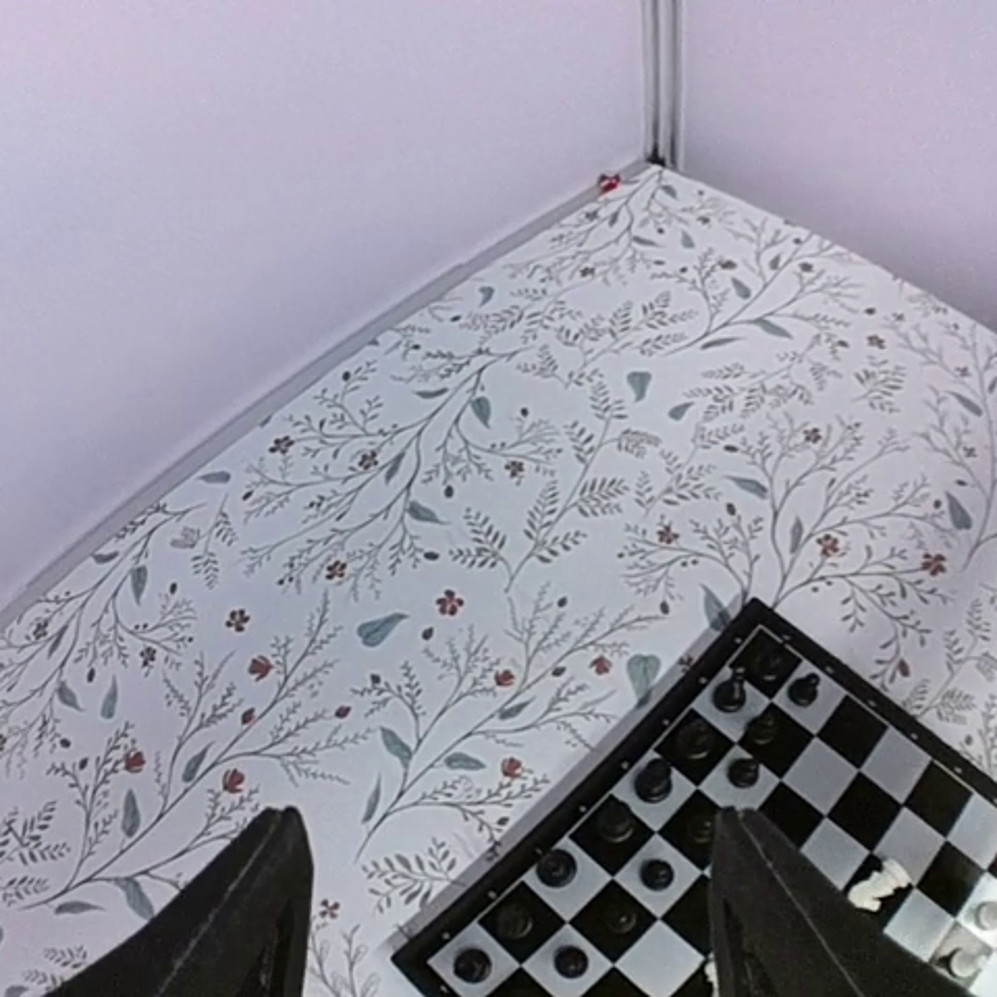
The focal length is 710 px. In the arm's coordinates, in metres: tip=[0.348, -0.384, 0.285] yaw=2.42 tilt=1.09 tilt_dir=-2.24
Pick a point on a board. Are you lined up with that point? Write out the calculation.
Board: at (856, 784)
Where the gripper would land, going straight down: (558, 915)
Error right in the image ≈ 0.158 m
Error up in the image ≈ 0.052 m
Image right, in the arm's axes = (cos(yaw), sin(yaw)) = (cos(2.42), sin(2.42)) = (-0.751, 0.661)
Image up, in the arm's axes = (-sin(yaw), cos(yaw)) = (-0.661, -0.751)
Move = error right · image right + error up · image up = 0.158 · (-0.751, 0.661) + 0.052 · (-0.661, -0.751) = (-0.153, 0.065) m
Goal = tip + move = (0.348, -0.384) + (-0.153, 0.065) = (0.195, -0.319) m
Length of the move = √((-0.153)² + 0.065²) = 0.166 m
Lined up (within 0.02 m)? 0.166 ≥ 0.02, so no
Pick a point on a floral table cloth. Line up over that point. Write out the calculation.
Floral table cloth: at (682, 410)
Where the gripper would land, going straight down: (558, 915)
Error right in the image ≈ 0.098 m
Error up in the image ≈ 0.327 m
Image right, in the arm's axes = (cos(yaw), sin(yaw)) = (cos(2.42), sin(2.42)) = (-0.751, 0.661)
Image up, in the arm's axes = (-sin(yaw), cos(yaw)) = (-0.661, -0.751)
Move = error right · image right + error up · image up = 0.098 · (-0.751, 0.661) + 0.327 · (-0.661, -0.751) = (-0.290, -0.181) m
Goal = tip + move = (0.348, -0.384) + (-0.290, -0.181) = (0.058, -0.565) m
Length of the move = √((-0.290)² + (-0.181)²) = 0.342 m
Already lined up (within 0.02 m)? 0.342 ≥ 0.02, so no
